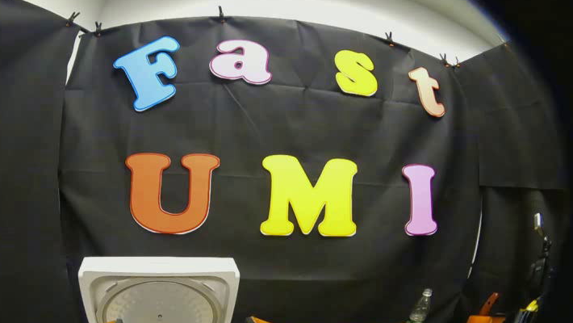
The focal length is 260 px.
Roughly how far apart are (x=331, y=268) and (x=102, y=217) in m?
0.783

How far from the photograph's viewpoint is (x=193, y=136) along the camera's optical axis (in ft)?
2.583

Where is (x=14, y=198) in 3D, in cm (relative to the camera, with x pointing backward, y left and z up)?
(-40.0, 72.6, -7.3)

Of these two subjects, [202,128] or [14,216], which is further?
[202,128]

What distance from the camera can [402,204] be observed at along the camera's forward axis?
2.740 feet

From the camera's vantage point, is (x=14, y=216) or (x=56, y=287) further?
(x=56, y=287)

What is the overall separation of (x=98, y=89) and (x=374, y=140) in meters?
0.996

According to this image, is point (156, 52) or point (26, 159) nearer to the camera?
point (26, 159)

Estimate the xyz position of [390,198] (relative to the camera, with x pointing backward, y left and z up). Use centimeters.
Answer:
(-84.2, -36.9, -12.0)

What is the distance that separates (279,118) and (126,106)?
0.525 meters

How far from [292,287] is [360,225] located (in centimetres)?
31.9

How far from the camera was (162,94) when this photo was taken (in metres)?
0.787

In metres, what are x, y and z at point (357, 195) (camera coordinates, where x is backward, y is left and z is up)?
(-0.850, -0.247, -0.115)

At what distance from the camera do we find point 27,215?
17.23 inches

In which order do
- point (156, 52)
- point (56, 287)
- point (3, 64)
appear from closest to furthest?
1. point (3, 64)
2. point (56, 287)
3. point (156, 52)

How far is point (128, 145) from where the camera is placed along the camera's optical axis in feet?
2.396

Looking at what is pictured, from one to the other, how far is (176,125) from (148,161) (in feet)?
0.543

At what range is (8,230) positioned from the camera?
356mm

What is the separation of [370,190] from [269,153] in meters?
0.373

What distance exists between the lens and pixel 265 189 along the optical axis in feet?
2.638

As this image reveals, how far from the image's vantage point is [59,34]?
58.2cm

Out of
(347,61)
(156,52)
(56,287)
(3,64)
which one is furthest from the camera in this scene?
(347,61)

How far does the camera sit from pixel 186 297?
0.918ft
